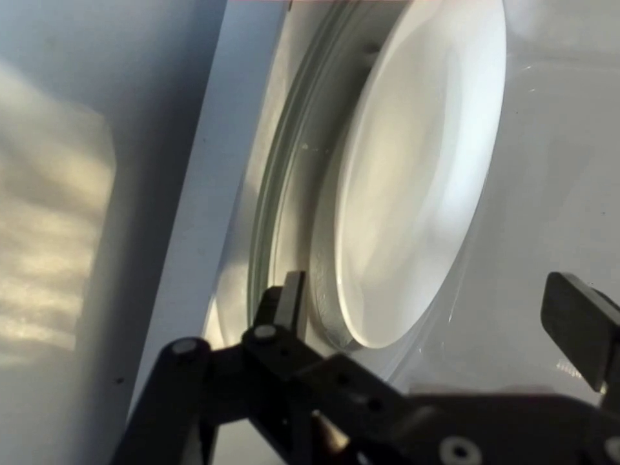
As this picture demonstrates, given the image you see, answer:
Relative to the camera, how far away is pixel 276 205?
162 millimetres

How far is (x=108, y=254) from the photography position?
0.167 meters

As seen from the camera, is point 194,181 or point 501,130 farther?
point 501,130

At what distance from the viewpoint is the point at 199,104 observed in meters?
0.180

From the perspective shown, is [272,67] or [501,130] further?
[501,130]

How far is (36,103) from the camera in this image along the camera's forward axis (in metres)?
0.134

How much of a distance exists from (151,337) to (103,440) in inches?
2.20

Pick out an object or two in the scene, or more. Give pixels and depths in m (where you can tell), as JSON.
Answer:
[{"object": "round glass turntable", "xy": [270, 214]}, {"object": "white bowl", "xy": [420, 168], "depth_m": 0.245}]

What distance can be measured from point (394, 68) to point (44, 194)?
14.0 cm

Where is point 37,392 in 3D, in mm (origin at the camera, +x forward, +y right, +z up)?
(160, -95, -56)

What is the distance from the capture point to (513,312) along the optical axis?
35.0 cm

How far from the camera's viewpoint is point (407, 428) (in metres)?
0.076

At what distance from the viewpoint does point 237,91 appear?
0.153m

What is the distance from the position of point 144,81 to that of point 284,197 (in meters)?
0.063

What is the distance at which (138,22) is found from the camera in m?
0.150

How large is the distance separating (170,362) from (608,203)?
1.093 ft

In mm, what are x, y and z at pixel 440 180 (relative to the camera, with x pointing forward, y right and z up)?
(266, 80, 32)

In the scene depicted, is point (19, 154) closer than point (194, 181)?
Yes
